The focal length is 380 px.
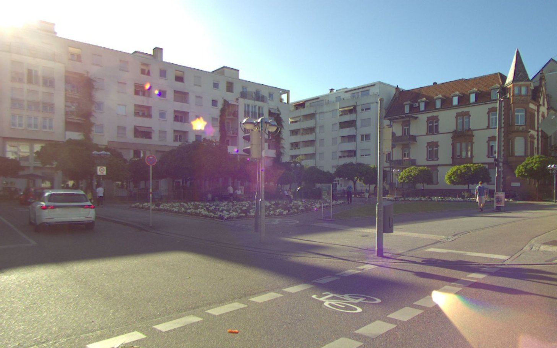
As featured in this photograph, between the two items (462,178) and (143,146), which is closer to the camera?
(462,178)

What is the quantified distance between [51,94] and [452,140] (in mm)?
55081

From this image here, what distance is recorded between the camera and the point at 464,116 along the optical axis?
56.9 metres

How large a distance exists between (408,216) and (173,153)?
862 inches

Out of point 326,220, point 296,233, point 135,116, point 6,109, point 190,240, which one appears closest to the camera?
point 190,240

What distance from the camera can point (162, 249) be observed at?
949 cm

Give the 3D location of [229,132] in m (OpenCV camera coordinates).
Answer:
(-7.98, -6.62, 62.98)

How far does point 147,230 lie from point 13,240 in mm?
4304

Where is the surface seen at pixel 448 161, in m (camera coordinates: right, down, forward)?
(26.59, -1.88, 58.68)

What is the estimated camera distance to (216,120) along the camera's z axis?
196 ft

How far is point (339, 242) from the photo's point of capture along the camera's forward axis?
10.3 m

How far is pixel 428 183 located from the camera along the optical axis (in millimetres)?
60961

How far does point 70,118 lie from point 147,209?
3065 cm

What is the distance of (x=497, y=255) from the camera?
824cm

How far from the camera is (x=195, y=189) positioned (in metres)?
35.9

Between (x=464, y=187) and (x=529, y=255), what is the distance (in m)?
53.3

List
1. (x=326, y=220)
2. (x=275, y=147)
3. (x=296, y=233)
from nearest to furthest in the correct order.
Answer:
1. (x=296, y=233)
2. (x=326, y=220)
3. (x=275, y=147)

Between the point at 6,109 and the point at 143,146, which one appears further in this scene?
the point at 143,146

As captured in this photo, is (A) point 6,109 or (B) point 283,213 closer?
(B) point 283,213

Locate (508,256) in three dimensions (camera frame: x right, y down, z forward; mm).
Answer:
(5064, 1738, 8152)

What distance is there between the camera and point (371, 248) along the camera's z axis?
30.2 ft

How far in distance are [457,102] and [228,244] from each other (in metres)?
57.0

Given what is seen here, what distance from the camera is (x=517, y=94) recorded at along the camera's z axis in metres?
51.0
